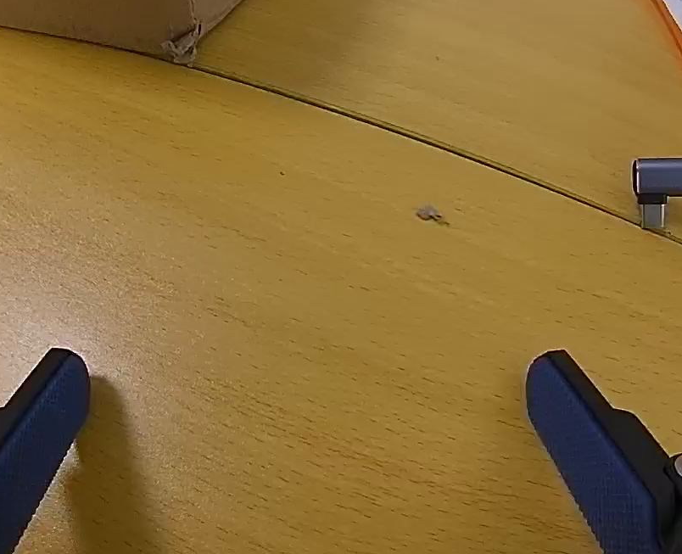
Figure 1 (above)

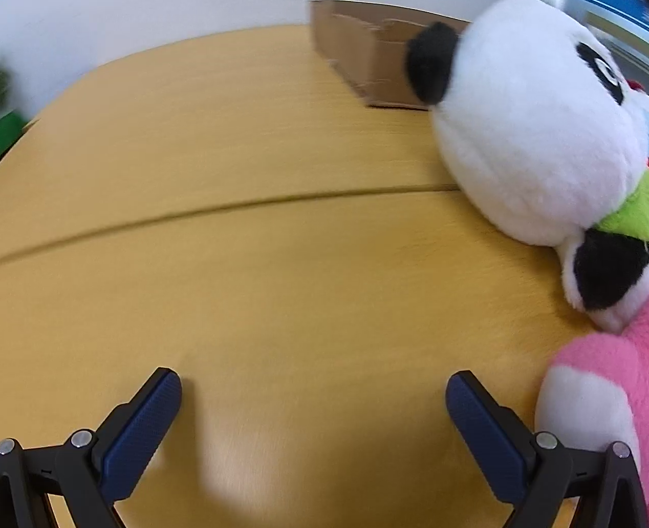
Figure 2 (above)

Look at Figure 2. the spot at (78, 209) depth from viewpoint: 0.159 m
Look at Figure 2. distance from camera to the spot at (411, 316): 0.133 m
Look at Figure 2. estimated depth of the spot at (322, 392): 0.112 m
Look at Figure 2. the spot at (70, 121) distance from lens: 0.263 m
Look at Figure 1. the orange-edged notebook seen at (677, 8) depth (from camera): 0.204 m
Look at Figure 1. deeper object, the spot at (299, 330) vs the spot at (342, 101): the spot at (342, 101)
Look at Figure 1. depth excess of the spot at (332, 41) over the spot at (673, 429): 0.062 m
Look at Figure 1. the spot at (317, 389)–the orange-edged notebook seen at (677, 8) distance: 0.258 m
